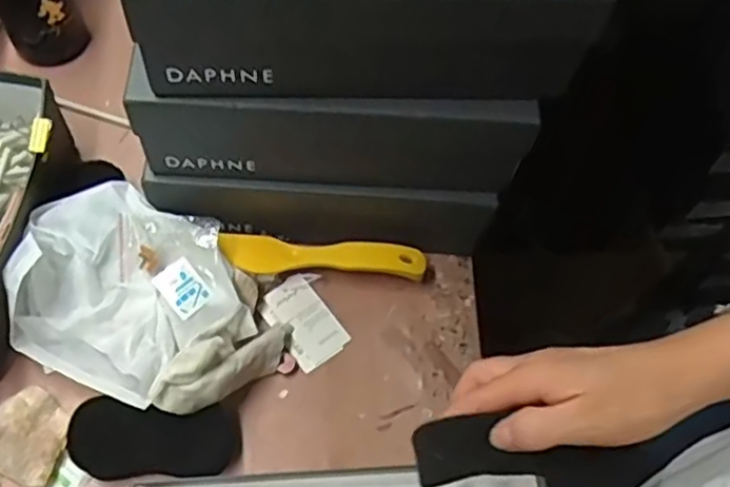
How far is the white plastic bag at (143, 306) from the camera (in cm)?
60.5
